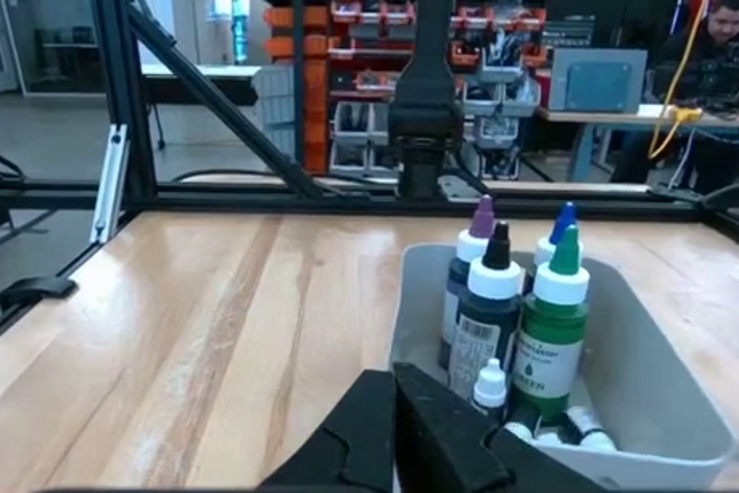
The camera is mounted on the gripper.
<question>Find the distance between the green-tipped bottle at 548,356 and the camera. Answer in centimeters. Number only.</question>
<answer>28.7</answer>
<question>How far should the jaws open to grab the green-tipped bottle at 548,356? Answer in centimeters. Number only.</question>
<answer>3.3</answer>
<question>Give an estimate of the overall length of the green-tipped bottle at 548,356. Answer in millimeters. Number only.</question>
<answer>103</answer>
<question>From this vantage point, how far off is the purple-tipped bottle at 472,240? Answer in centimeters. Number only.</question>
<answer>32.0</answer>
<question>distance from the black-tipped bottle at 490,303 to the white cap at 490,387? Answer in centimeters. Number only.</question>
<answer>4.6</answer>
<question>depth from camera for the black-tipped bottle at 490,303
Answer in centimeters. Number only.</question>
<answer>28.7</answer>
